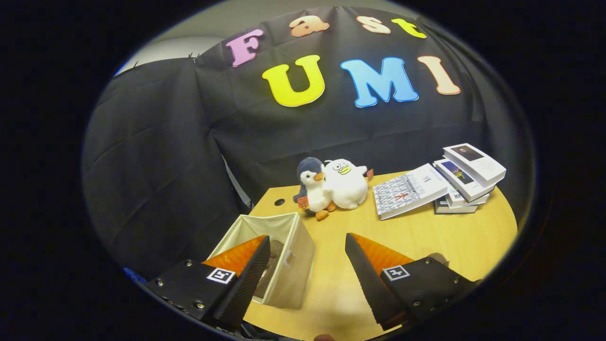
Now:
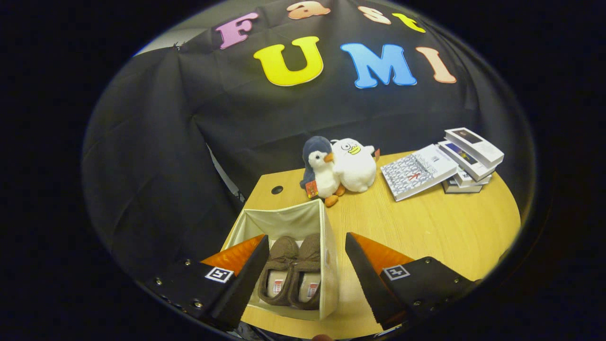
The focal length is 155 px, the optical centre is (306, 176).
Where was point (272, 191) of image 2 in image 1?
[275, 203]
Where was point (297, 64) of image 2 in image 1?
[301, 84]
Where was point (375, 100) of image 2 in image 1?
[375, 118]
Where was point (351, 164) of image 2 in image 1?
[339, 183]
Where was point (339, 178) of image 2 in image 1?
[329, 196]
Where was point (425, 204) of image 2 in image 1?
[410, 224]
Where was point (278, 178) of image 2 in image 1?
[282, 192]
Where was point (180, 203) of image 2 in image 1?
[193, 207]
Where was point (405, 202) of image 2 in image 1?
[390, 221]
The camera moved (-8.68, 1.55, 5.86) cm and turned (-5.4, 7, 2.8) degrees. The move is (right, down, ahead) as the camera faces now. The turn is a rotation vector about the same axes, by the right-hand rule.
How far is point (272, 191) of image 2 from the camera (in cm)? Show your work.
Match in image 1: (275, 203)
Lens distortion: small
Without the rotation = (275, 203) rotated by (5.4, -7, -2.8) degrees = (256, 191)
Disparity in x = 256 − 272 = -16 px
Pixels from centre = 256 − 306 = -50 px
Depth = (focal length × move right − pixels from centre × move ahead) ÷ disparity = (155 × (-8.68) − (-50) × 5.86) ÷ (-16) = (-1345.4 − (-293)) ÷ (-16) = -1052.4 ÷ (-16) = 65.8 cm
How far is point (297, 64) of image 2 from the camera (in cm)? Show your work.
Match in image 1: (301, 84)
Lens distortion: too large to triangulate
Depth by eye ≈ 53.7 cm
